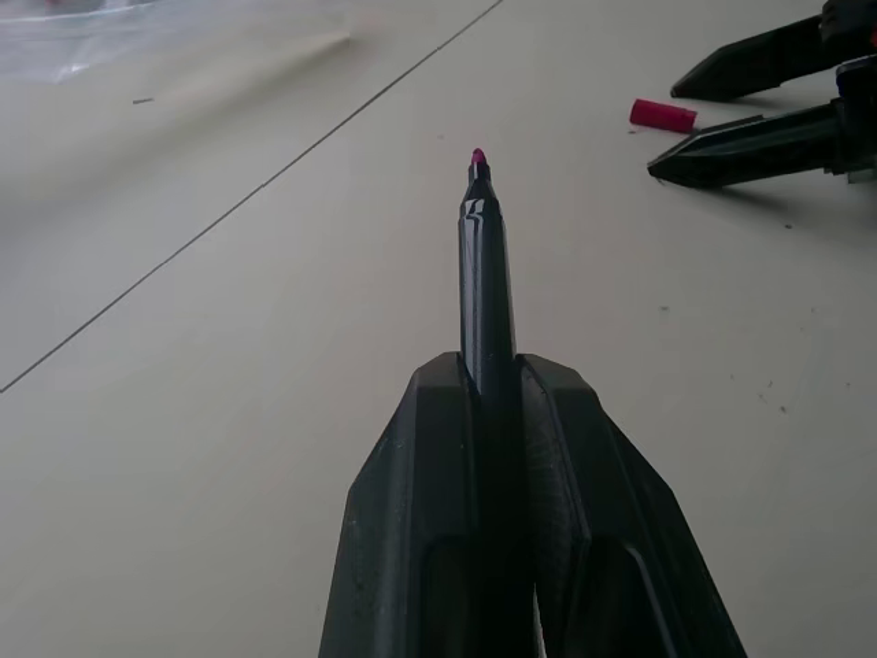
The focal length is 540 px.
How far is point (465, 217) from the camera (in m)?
0.11
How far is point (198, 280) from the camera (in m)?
0.22
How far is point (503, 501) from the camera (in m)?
0.08
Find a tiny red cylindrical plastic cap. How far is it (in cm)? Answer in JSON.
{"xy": [655, 115], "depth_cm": 27.0}
